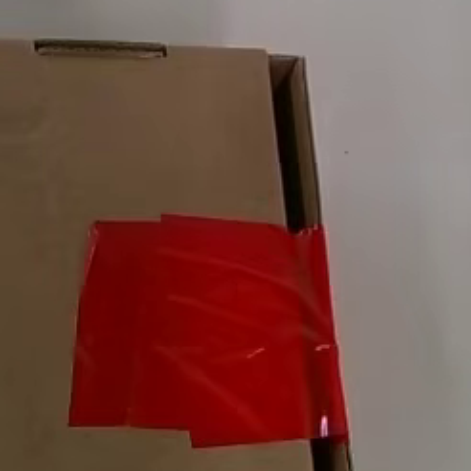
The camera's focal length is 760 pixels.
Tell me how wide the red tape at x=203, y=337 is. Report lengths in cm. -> The breadth of the red tape at x=203, y=337 is about 5.0 cm.
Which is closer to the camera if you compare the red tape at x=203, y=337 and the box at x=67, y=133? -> Looking at the red tape at x=203, y=337 and the box at x=67, y=133, what sits nearer the lens is the red tape.
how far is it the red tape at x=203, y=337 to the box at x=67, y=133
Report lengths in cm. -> Measured in 3D, the distance from the red tape at x=203, y=337 to the box at x=67, y=133 is 5.5 cm.
